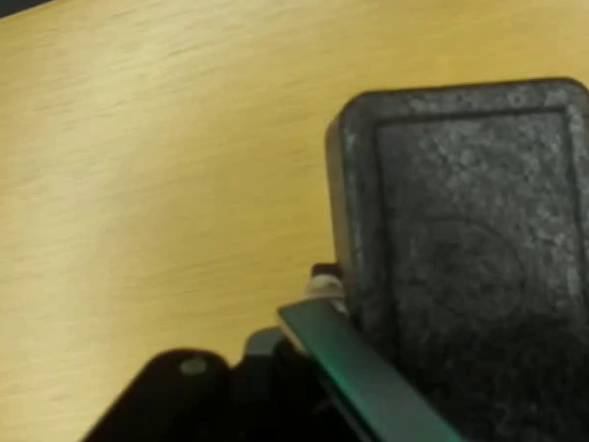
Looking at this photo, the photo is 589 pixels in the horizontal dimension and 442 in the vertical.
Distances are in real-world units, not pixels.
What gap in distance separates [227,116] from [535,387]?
0.698 ft

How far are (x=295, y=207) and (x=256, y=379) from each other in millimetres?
184

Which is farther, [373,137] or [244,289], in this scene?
[244,289]

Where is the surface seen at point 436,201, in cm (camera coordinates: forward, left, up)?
(12.6, -2.5, 0.3)

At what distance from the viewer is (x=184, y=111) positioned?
1.027ft

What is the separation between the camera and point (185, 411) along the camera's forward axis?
0.340ft

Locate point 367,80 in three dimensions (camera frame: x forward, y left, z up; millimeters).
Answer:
(292, -30, 58)

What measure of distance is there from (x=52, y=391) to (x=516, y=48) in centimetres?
25.5

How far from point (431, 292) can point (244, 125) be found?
195mm

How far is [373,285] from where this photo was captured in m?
0.125

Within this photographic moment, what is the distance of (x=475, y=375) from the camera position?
0.121m

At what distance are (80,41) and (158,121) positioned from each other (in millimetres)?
52

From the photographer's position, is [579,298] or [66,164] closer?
[579,298]

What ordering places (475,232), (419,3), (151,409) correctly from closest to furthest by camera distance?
1. (151,409)
2. (475,232)
3. (419,3)

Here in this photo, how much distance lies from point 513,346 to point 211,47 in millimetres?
222

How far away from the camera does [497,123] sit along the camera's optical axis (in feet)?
0.417

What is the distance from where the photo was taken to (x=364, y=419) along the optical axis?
0.094m

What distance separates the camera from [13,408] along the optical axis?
34.4 centimetres

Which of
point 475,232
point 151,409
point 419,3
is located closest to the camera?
point 151,409

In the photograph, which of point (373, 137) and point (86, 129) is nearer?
point (373, 137)

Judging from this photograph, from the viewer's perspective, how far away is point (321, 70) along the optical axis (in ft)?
0.973

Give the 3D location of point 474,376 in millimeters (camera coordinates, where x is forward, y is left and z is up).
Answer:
(121, -31, -26)

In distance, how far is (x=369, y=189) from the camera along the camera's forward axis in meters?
0.127
